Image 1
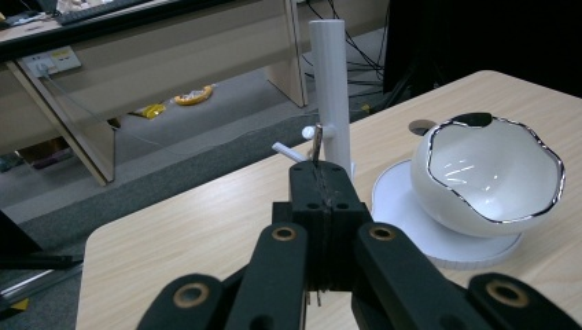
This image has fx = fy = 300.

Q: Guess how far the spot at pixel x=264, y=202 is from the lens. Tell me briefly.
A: Depth: 42.7 centimeters.
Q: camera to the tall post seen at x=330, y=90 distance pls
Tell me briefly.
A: 18.2 centimeters from the camera.
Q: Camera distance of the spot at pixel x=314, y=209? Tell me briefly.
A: 8.3 centimeters or so.
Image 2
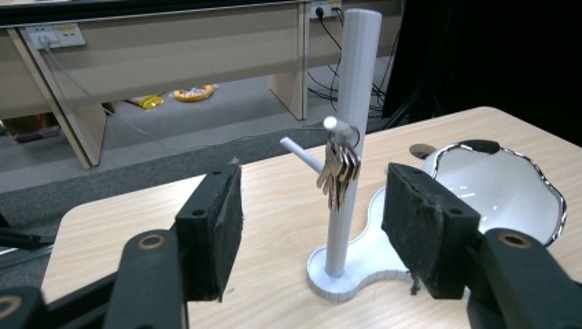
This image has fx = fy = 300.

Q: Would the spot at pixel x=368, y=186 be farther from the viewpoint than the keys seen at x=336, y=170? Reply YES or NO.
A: YES
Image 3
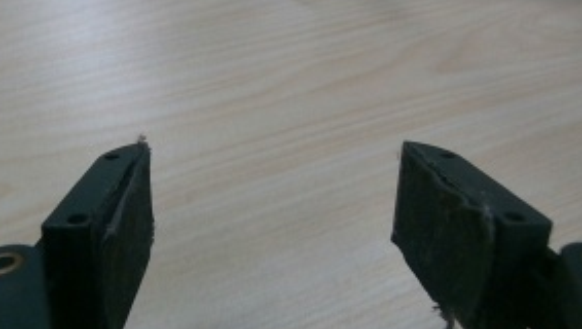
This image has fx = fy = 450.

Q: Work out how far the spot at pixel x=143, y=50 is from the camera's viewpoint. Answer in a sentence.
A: It's 22.2 centimeters away.
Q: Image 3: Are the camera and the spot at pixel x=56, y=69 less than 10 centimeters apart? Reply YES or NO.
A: NO
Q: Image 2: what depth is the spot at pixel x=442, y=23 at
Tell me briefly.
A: Roughly 123.4 centimeters.
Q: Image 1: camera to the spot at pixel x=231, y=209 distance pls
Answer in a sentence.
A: The camera is 42.5 centimeters from the spot at pixel x=231, y=209.
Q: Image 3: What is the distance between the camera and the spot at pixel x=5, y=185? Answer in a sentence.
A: The spot at pixel x=5, y=185 sits about 15.4 centimeters away.
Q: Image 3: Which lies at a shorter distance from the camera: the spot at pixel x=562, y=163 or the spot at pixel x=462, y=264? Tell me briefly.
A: Going with the spot at pixel x=462, y=264.
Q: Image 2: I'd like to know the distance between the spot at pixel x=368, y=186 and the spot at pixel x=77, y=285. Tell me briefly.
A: roughly 37.5 centimeters
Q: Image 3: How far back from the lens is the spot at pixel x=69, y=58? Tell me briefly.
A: 21.1 centimeters.
